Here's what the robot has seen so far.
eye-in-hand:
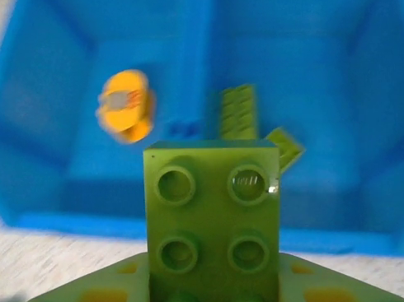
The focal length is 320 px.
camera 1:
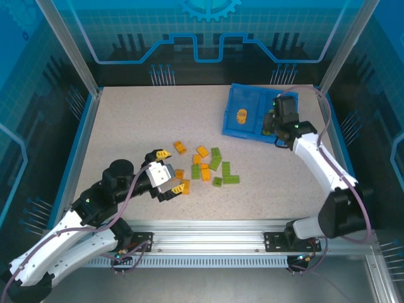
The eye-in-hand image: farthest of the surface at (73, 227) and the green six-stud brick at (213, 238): surface at (73, 227)
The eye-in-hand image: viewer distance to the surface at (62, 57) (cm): 31
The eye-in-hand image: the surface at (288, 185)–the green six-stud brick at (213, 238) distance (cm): 23
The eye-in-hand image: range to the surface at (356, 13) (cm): 29
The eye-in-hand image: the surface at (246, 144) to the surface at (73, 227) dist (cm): 21
